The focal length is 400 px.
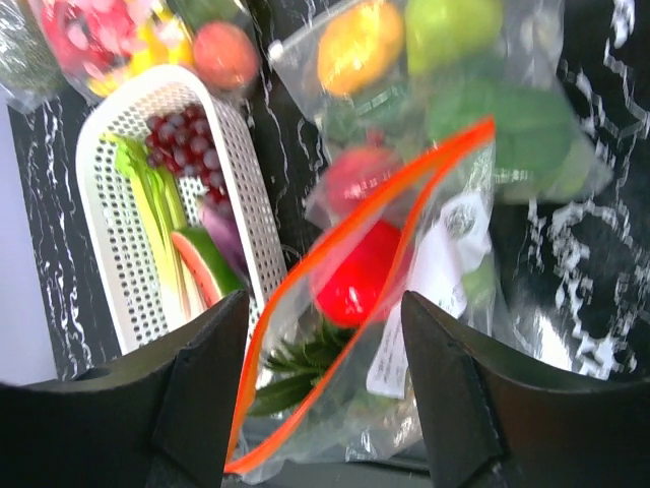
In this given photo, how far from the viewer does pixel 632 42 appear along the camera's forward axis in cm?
29.0

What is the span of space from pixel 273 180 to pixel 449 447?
394 mm

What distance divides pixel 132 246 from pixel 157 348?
0.484 meters

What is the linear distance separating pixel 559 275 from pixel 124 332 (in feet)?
1.580

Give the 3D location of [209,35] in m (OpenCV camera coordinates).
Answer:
(-0.121, -0.215, 0.399)

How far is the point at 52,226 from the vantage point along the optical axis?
68.9 centimetres

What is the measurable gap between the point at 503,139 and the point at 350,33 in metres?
0.169

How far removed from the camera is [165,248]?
50.2 centimetres

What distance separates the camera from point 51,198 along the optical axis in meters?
0.681

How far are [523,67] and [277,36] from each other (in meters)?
0.257

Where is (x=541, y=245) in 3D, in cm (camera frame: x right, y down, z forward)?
(18.0, -0.2, 33.4)

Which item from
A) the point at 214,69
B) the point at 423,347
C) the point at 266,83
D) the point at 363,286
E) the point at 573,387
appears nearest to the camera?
the point at 573,387

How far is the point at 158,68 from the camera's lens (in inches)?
15.81

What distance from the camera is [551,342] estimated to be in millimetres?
339

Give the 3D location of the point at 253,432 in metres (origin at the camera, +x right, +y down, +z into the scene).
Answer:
(-0.094, 0.229, 0.492)

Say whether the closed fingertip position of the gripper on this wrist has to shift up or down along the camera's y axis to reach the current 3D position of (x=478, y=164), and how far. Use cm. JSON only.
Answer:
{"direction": "up", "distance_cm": 7.0}

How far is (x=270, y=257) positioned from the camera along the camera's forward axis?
0.414 metres

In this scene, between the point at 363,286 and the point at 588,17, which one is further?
the point at 588,17

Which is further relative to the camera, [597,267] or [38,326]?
[38,326]

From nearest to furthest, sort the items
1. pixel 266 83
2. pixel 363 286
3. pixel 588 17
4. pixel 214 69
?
1. pixel 363 286
2. pixel 588 17
3. pixel 214 69
4. pixel 266 83

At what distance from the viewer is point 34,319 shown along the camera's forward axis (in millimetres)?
741

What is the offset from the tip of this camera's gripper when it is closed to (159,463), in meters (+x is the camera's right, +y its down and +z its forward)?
(-0.029, 0.020, -0.076)

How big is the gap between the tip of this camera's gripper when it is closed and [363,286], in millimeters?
114

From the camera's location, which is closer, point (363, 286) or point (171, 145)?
point (363, 286)

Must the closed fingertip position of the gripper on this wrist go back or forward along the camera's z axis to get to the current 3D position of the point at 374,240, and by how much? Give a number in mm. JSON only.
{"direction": "forward", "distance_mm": 118}

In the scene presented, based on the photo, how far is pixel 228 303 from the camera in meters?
0.128
